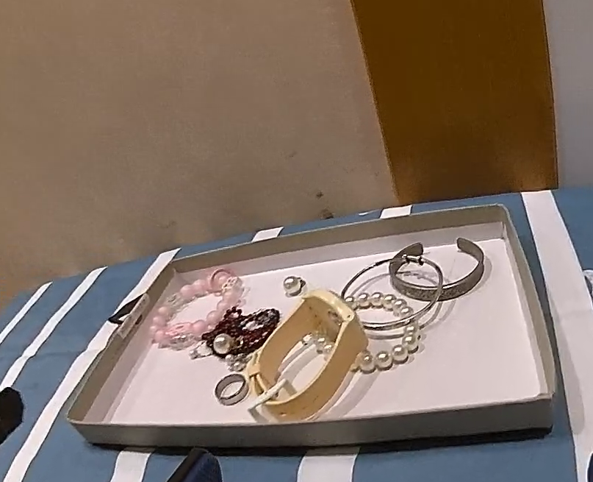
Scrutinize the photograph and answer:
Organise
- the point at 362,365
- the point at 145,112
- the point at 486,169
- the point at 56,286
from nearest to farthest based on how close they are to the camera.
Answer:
the point at 362,365 < the point at 486,169 < the point at 145,112 < the point at 56,286

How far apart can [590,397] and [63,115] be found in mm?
620

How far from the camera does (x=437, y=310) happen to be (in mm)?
275

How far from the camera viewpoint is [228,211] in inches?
21.06

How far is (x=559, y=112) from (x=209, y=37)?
34.9 centimetres

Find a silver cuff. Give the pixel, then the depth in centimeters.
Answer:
[450, 279], 29.8 centimeters

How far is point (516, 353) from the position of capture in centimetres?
22.1

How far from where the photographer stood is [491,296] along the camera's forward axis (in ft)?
0.88

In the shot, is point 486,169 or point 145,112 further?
point 145,112

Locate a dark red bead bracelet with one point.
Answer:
(245, 330)

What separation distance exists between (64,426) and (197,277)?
0.589ft

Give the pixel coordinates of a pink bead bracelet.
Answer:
(187,310)

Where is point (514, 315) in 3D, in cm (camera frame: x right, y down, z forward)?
(13.1, 4.3, 24.8)

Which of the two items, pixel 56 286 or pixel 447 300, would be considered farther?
pixel 56 286

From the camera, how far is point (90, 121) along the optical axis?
1.704 ft

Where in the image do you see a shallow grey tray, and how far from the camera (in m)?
(326, 433), 0.200 m

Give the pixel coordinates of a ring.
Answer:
(231, 390)

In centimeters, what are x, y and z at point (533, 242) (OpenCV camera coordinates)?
(17.6, -0.3, 30.8)

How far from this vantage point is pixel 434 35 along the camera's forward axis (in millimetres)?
358

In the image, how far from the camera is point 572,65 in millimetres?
336

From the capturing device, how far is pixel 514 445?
173mm

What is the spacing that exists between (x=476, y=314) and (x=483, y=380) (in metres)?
0.06

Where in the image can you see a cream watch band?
[311,367]
